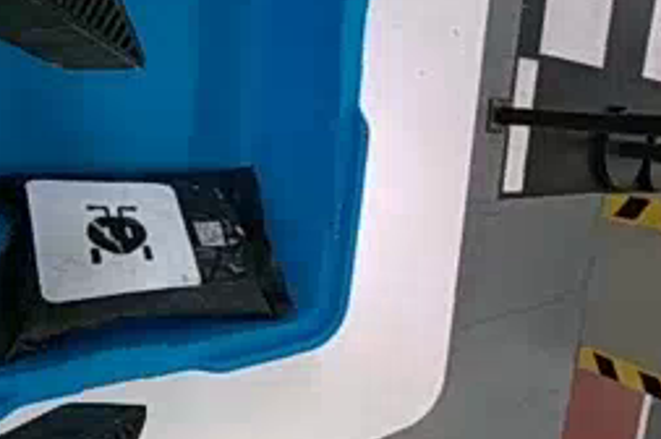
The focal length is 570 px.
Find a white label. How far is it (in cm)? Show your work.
Pixel: (111, 241)
Edge pixels: (36, 243), (184, 224)
Size in the image = √((184 - 36)² + (243 - 224)²) = 149 px
True size ≈ 6.3 cm
Distance from the camera = focal length · true size / size in the image = 570 · 6.3 / 149 = 24.1 cm
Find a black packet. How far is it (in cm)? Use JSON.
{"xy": [239, 293], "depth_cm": 27.1}
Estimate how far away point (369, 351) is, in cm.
43.5
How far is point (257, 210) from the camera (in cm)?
30.6
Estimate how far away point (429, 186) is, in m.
0.44
